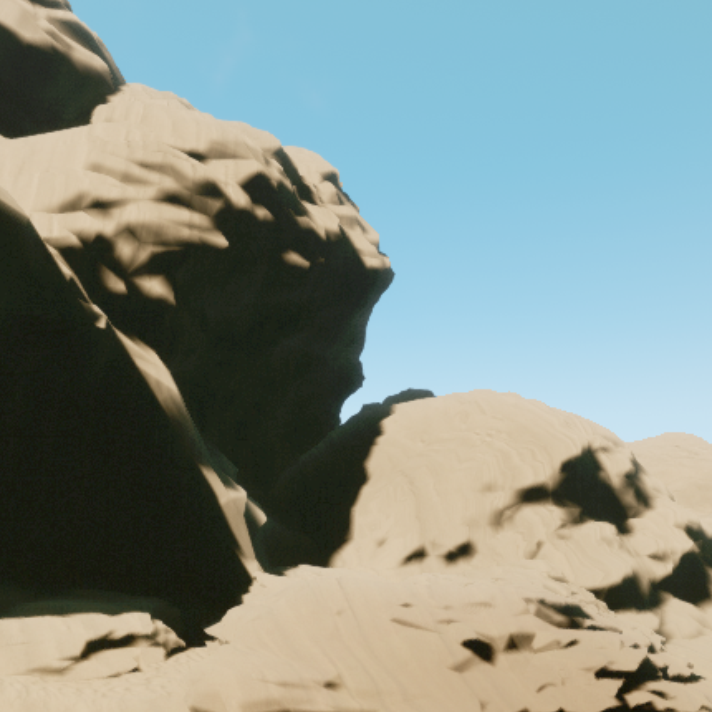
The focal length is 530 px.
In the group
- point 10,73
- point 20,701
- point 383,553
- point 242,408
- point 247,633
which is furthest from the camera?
point 10,73

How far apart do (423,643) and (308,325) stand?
22.6 meters

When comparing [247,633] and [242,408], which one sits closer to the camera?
[247,633]

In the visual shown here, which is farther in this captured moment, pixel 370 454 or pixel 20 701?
pixel 370 454

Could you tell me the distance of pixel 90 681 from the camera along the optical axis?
438 inches

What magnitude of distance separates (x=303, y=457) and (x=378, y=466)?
4.18 metres

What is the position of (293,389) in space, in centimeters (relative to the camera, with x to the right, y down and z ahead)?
(-431, 228, 3524)

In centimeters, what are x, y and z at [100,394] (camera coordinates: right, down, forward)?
(-948, 143, 1854)

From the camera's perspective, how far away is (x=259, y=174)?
108ft

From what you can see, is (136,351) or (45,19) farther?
(45,19)

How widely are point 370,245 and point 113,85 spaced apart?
909 inches

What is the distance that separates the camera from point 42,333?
17.1 m

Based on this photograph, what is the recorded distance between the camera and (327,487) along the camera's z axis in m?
28.3

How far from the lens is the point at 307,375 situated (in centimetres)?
3614

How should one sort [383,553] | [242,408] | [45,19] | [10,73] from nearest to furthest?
[383,553], [242,408], [10,73], [45,19]

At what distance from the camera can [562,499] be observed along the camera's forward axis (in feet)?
86.1

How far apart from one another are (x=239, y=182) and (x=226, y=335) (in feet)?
31.4

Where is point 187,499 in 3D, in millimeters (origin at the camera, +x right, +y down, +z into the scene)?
(-6265, 5299, 18918)

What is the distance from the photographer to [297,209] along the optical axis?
35735 mm

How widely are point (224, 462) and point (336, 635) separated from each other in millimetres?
11432

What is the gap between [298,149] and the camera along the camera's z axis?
53496 mm

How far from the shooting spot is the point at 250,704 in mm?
9843

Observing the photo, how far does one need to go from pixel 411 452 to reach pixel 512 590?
11.6 meters
